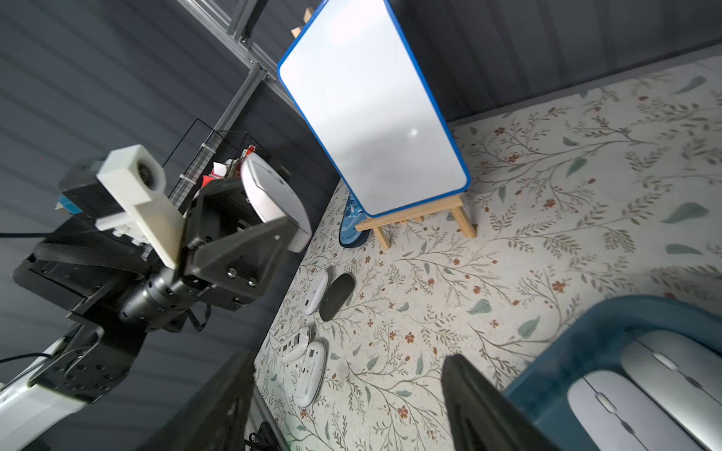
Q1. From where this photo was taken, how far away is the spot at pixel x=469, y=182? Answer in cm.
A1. 36.6cm

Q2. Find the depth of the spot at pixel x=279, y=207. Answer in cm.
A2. 19.6cm

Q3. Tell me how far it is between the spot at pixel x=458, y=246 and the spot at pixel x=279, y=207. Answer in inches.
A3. 13.4in

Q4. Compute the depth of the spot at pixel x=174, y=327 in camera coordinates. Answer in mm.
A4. 260mm

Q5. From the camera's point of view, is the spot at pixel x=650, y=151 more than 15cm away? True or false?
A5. true

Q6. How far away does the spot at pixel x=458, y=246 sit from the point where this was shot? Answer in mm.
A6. 443mm

